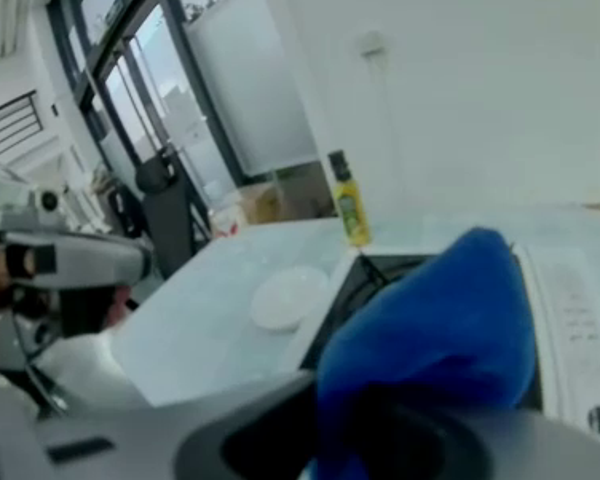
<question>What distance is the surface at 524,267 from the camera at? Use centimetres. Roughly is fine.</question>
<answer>About 19 cm</answer>
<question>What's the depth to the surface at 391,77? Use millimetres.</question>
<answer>About 807 mm</answer>
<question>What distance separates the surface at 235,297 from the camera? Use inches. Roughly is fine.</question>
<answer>About 20 in</answer>
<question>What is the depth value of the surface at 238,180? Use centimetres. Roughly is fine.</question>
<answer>About 197 cm</answer>
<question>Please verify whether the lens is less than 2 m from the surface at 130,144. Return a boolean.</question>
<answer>False</answer>
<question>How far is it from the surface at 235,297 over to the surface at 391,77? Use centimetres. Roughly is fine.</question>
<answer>About 96 cm</answer>
